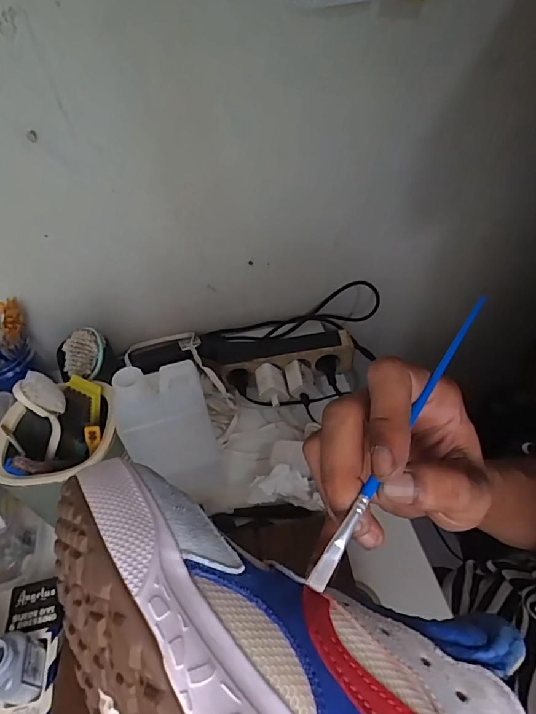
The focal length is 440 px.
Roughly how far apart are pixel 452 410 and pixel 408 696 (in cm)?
12.1

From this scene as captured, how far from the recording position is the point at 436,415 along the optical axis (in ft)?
0.713

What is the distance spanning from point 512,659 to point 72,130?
1.916 feet

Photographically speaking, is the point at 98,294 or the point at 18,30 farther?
the point at 98,294

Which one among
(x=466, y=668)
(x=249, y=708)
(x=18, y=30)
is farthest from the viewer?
(x=18, y=30)

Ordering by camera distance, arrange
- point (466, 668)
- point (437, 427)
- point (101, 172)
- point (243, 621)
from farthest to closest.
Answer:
point (101, 172) → point (437, 427) → point (466, 668) → point (243, 621)

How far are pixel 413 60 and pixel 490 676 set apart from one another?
715 mm

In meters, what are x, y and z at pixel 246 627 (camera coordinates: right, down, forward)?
(-0.007, 0.088, 0.143)

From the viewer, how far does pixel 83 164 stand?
523 millimetres

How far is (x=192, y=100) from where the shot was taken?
49.1 cm

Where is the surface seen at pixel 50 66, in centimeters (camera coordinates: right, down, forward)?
(-22.3, -29.9, 45.1)

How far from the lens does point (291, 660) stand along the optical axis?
0.142m

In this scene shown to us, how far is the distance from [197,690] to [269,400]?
1.620 ft

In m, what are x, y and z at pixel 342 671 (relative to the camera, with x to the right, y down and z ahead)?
(0.025, 0.104, 0.145)

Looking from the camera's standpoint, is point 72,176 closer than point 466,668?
No

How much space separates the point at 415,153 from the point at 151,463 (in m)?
0.626

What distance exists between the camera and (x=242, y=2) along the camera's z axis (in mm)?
448

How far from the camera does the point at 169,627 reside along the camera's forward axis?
127mm

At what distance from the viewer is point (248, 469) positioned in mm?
568

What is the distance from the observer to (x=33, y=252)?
1.982 feet

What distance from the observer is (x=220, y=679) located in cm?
12.4

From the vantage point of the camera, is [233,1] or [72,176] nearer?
[233,1]

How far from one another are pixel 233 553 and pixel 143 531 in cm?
3.7
